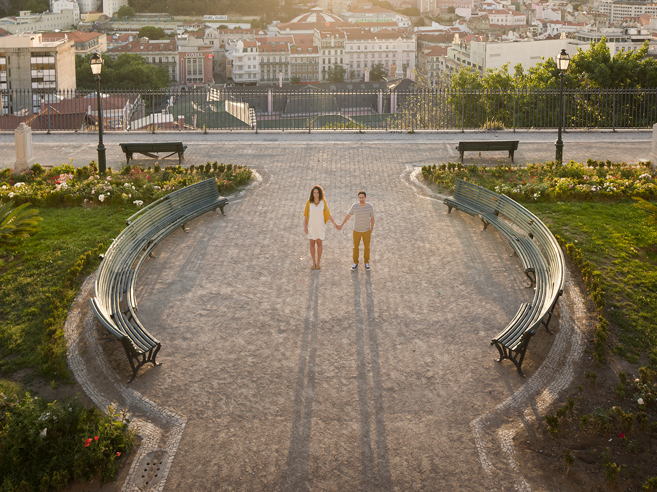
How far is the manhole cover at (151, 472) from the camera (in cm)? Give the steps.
Endpoints: (156, 450), (143, 489)
Real size: about 32.5 cm
Size in pixels = sqrt((156 - 143)^2 + (489 - 450)^2) = 41 px
Focal length: about 660 px
Depth = focal length * real size / size in pixels = 660 * 32.5 / 41 = 523.2 cm
